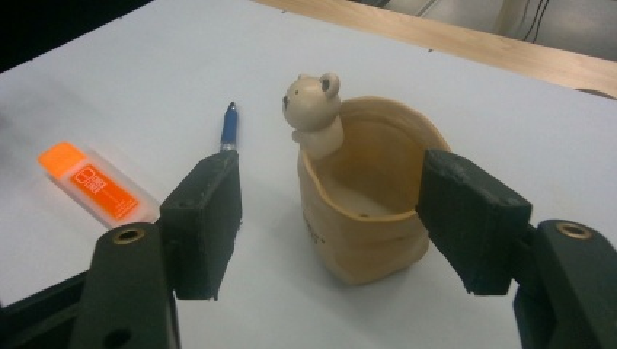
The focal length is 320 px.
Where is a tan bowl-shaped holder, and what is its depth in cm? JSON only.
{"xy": [361, 183], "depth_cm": 21.8}
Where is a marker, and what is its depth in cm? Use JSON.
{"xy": [230, 124], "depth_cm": 26.8}
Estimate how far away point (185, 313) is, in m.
0.181
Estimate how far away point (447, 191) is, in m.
0.086
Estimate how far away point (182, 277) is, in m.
0.072
